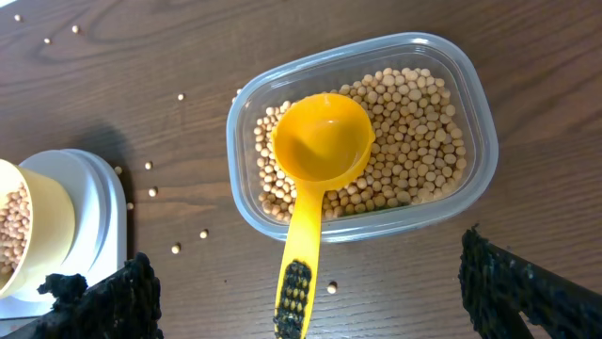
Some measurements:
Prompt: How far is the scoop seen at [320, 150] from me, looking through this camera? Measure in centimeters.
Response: 21 centimeters

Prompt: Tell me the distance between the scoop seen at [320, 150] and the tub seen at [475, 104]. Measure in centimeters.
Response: 10 centimeters

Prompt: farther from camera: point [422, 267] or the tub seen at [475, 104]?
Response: point [422, 267]

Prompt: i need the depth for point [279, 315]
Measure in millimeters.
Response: 165 millimeters

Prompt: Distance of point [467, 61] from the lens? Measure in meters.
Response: 0.18 meters

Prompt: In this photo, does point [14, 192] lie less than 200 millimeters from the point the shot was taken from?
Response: no

